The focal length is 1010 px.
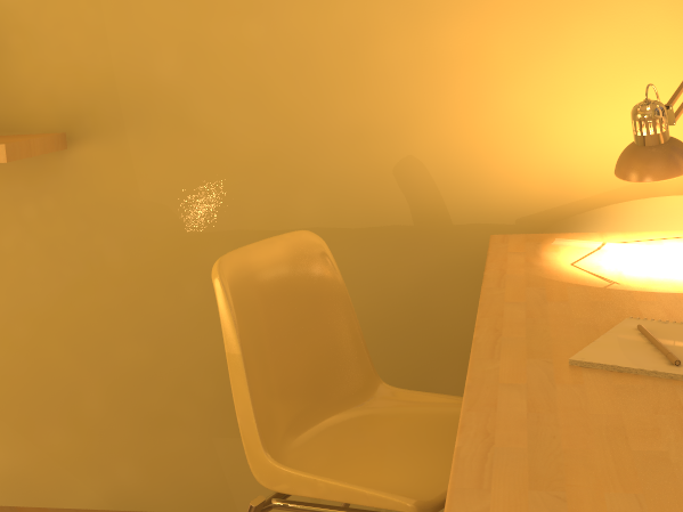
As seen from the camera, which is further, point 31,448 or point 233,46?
point 31,448

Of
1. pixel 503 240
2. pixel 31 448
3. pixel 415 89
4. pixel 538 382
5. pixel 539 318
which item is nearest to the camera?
pixel 538 382

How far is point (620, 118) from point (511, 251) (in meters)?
0.44

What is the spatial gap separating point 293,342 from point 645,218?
0.85 m

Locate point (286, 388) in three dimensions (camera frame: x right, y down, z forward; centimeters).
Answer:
(-10, 25, 189)

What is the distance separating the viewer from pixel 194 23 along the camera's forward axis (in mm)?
2318

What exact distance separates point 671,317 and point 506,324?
23 cm

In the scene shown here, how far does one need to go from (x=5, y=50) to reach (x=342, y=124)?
85 centimetres

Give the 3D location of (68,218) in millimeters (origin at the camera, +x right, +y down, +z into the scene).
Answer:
(-672, -93, 2470)

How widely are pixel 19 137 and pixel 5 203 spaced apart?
225 mm

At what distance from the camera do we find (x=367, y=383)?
2047 mm

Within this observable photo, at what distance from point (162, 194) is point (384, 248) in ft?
1.80

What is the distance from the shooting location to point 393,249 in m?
2.34

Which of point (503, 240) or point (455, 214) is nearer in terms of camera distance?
point (503, 240)

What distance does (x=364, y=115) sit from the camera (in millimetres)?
2293

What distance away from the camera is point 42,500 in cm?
264

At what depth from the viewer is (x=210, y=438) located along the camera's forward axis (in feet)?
8.27

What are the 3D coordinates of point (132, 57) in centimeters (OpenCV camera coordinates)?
(-49, -47, 236)

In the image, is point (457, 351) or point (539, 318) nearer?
point (539, 318)

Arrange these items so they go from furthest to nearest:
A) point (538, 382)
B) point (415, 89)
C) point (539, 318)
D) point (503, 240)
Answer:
point (415, 89) → point (503, 240) → point (539, 318) → point (538, 382)

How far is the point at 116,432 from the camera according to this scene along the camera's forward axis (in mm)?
2563

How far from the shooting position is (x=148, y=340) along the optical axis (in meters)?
2.50

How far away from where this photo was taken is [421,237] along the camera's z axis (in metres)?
2.33
